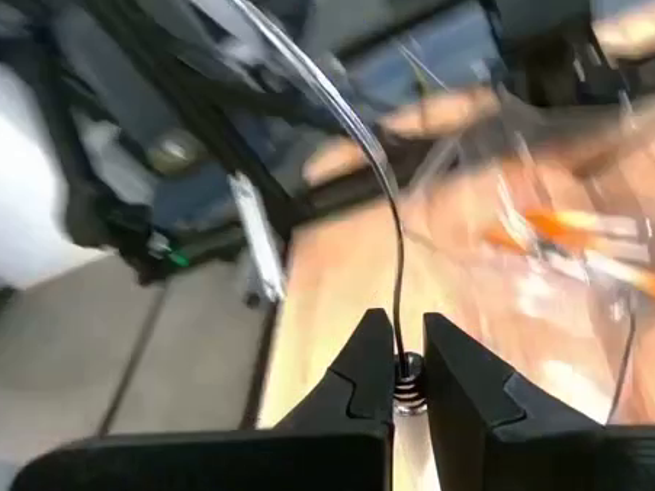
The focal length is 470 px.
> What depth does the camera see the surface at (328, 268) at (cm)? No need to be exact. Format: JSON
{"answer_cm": 55}
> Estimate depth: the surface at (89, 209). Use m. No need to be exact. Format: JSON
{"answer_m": 0.64}
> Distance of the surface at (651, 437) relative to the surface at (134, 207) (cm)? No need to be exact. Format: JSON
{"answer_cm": 72}
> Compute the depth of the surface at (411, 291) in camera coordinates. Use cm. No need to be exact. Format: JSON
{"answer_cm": 46}
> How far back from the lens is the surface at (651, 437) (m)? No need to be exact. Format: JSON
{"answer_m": 0.03}
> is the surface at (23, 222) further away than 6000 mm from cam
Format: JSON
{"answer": false}
